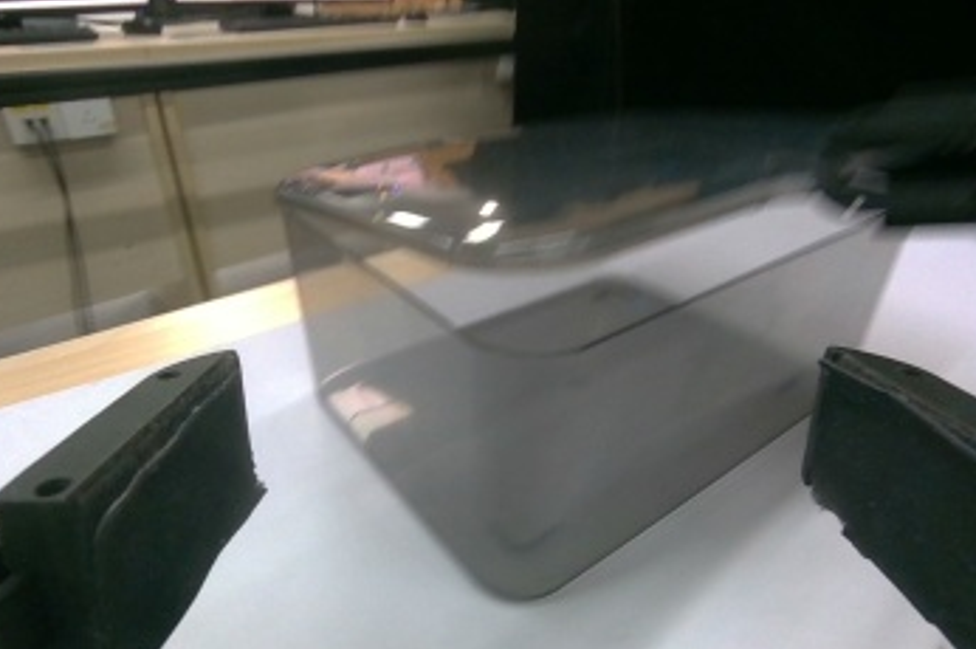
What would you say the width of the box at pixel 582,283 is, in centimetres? Looks like 24.5cm.
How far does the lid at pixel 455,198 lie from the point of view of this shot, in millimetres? Looks like 233mm.
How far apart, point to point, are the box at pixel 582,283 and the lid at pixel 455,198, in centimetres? That's roughly 18.7cm.
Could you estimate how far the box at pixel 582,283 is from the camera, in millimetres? Estimated at 402mm.
